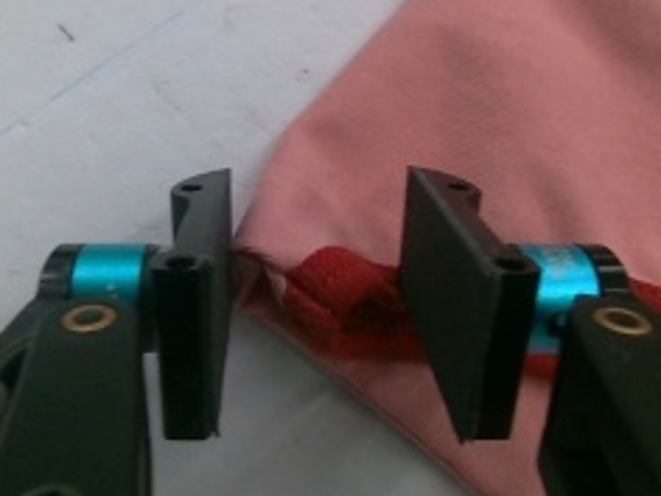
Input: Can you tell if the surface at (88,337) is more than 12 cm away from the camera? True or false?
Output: false
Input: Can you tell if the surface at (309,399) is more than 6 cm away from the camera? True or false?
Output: true
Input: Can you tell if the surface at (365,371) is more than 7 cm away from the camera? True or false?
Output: true
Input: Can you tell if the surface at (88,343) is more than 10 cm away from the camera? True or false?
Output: false
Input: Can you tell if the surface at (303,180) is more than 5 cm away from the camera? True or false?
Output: true
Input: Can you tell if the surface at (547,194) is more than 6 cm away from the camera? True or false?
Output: true
